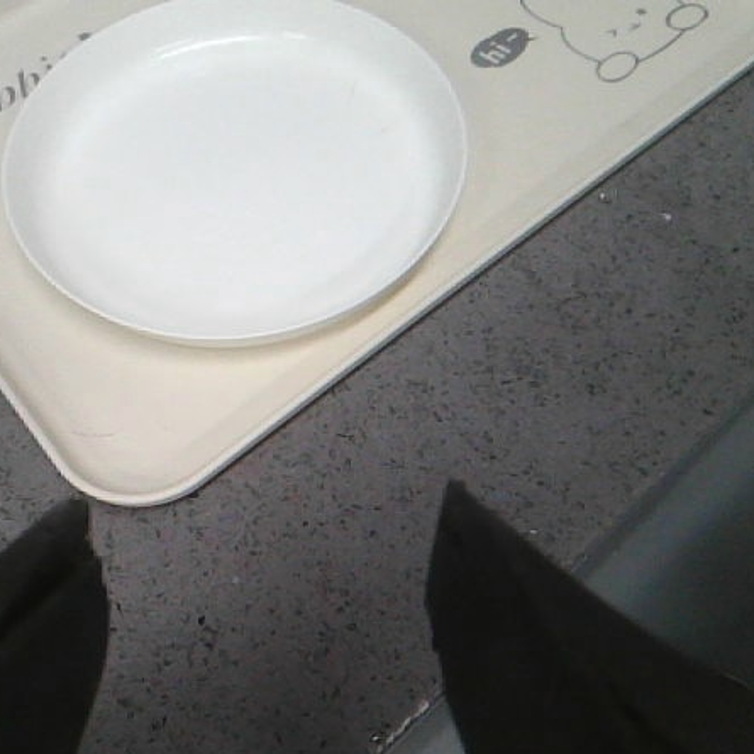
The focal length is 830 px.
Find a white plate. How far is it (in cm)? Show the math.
Location: (229, 170)
Edges: (4, 171), (463, 171)
Size in pixels = 463 − 4 = 459 px
Physical size ≈ 18.1 cm
Distance from the camera = focal length × physical size ÷ size in pixels = 830 × 18.1 ÷ 459 = 32.7 cm
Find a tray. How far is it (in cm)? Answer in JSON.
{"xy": [139, 415], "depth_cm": 29.5}
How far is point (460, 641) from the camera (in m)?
0.107
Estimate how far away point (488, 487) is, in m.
0.274
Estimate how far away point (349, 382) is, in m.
0.297
